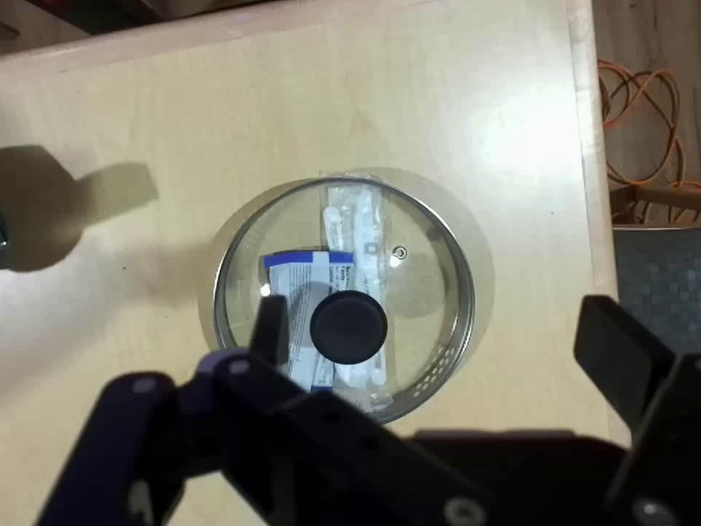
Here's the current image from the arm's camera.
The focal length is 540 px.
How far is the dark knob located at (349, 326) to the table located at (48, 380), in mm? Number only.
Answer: 275
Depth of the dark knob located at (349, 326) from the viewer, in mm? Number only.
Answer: 370
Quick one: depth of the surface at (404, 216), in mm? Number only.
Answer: 443
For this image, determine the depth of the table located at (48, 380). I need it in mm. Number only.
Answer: 450
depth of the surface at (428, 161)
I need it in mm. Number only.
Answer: 438
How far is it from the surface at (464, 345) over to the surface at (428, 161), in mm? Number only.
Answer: 152
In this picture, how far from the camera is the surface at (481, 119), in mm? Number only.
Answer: 435
